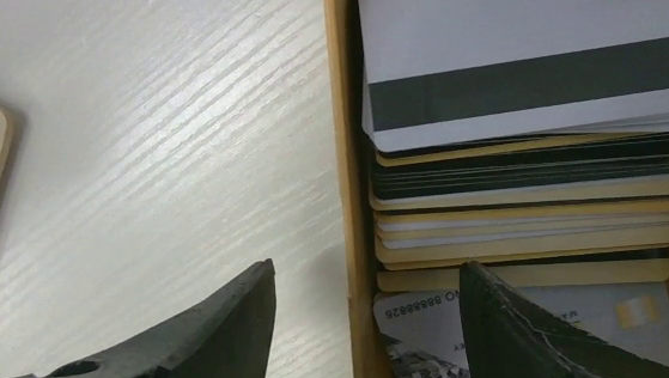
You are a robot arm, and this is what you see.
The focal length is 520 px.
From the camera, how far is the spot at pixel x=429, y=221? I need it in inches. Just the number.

5.5

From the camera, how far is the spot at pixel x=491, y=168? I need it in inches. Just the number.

5.2

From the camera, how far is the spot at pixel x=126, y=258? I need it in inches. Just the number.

7.3

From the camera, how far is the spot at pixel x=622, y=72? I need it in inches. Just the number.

4.6

